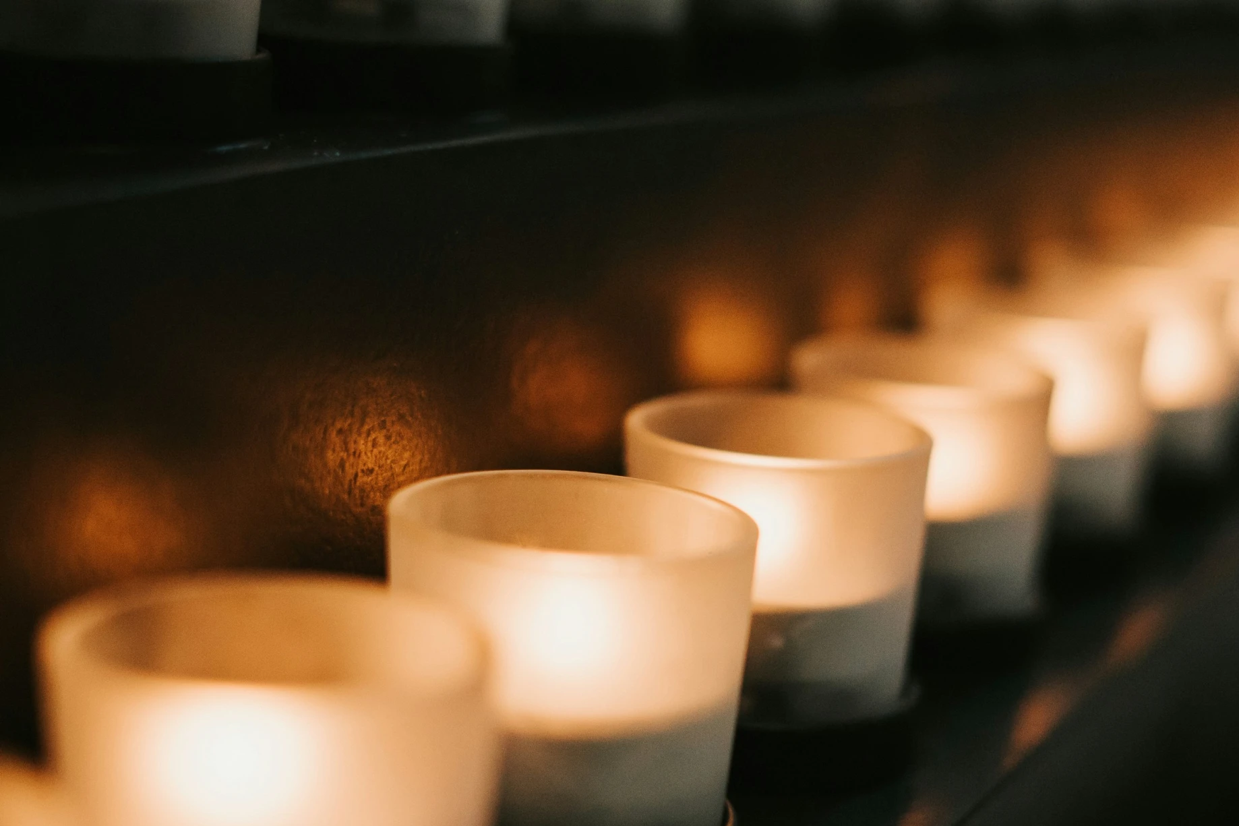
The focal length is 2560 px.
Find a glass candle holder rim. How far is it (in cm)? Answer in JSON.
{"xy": [176, 588], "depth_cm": 35.5}
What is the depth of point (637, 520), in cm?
42.7
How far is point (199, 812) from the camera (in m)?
0.327
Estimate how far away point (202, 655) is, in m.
0.360
